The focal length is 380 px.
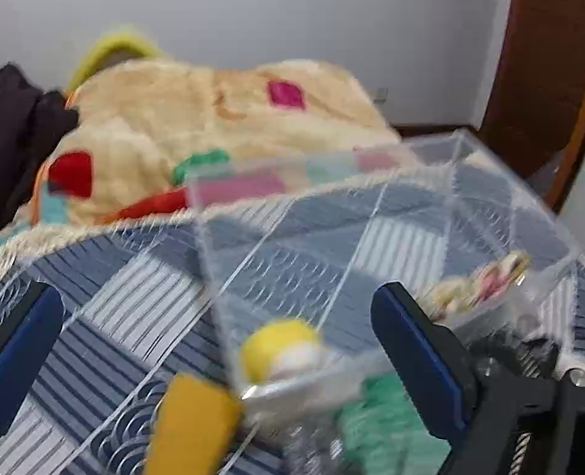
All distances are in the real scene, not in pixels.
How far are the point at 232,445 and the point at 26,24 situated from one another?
1.545 meters

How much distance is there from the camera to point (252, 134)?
64.0cm

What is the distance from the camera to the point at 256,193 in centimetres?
28.1

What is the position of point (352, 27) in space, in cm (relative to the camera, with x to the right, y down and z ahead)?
(32.2, -96.7, 156.4)

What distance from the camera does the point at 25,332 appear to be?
0.072 meters

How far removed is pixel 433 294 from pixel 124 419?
20.3 centimetres

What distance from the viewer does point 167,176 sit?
584mm

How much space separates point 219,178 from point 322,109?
0.587 m

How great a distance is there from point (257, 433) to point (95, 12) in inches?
58.58

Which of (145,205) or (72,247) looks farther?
(145,205)

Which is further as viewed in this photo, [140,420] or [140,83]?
[140,83]

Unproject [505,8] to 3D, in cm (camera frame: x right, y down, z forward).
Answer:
(143.0, -131.4, 175.4)

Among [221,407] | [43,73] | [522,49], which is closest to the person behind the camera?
[221,407]

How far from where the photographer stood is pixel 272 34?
1.449 metres

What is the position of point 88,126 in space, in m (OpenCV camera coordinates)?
(-0.366, -0.197, 0.586)

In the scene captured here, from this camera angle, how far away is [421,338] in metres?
0.088

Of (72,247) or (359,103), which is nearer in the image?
(72,247)

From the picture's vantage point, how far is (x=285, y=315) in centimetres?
26.3

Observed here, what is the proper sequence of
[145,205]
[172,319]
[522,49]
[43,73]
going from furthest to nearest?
[522,49] → [43,73] → [145,205] → [172,319]

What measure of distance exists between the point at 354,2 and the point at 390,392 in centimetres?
175.5

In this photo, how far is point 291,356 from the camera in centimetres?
19.1

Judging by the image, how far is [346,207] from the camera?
0.351 m

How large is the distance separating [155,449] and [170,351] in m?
0.081
